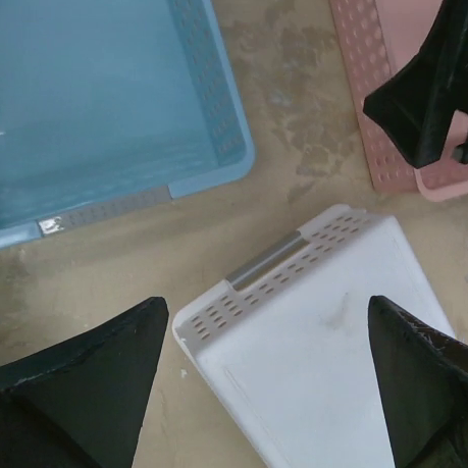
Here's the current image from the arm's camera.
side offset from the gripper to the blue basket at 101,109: Left 14.2 cm
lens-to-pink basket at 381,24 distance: 31.3 cm
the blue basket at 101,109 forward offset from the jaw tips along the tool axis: 21.1 cm
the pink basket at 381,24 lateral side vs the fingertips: Right
